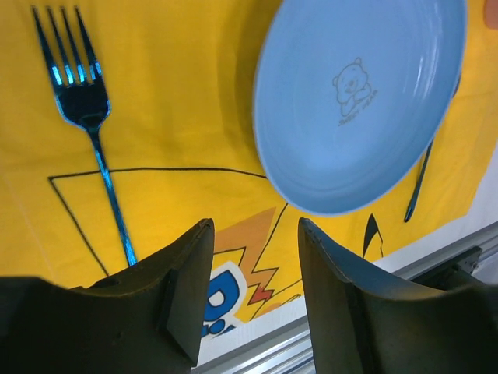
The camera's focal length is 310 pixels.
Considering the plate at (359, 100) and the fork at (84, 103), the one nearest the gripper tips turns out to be the fork.
